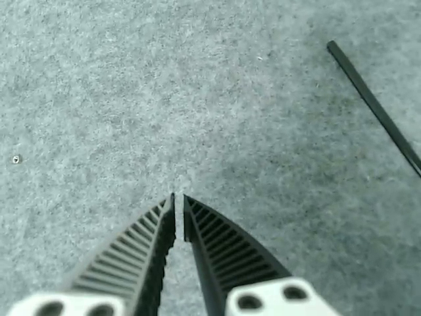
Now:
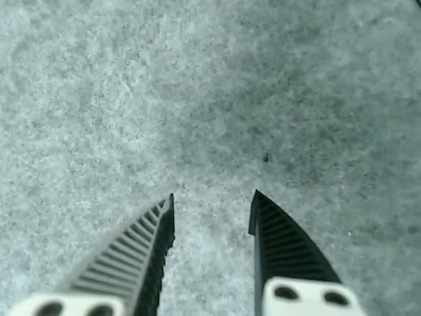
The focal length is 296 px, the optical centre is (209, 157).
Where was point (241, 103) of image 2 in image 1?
[263, 224]
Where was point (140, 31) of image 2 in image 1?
[192, 154]
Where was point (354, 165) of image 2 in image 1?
[362, 301]
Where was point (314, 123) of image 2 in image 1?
[326, 254]
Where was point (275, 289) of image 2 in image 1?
on the gripper
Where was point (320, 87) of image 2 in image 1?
[333, 223]
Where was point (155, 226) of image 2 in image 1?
on the gripper
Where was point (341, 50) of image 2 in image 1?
[352, 195]
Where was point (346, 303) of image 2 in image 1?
on the gripper
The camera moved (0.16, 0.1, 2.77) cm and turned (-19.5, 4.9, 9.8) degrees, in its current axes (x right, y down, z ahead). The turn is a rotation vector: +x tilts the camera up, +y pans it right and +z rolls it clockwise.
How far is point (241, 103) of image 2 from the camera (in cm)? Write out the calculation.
Same point in image 1: (263, 224)
Lens distortion: small
Without the rotation = (263, 224) rotated by (19.5, -4.9, -9.8) degrees = (238, 114)
Shift in y = 114 - 103 = 11 px
Pixels from centre = 114 - 157 = -43 px
Depth = (focal length * move down - pixels from centre * move ahead) / shift = (296 * 0.1 - (-43) * 2.77) / 11 = (29.6 - (-119.11)) / 11 = 148.71 / 11 = 13.5 cm
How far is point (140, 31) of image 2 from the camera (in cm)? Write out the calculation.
Same point in image 1: (192, 154)
Lens distortion: small
Without the rotation = (192, 154) rotated by (19.5, -4.9, -9.8) degrees = (155, 54)
Shift in y = 54 - 31 = 23 px
Pixels from centre = 54 - 157 = -103 px
Depth = (focal length * move down - pixels from centre * move ahead) / shift = (296 * 0.1 - (-103) * 2.77) / 23 = (29.6 - (-285.31)) / 23 = 314.91 / 23 = 13.7 cm
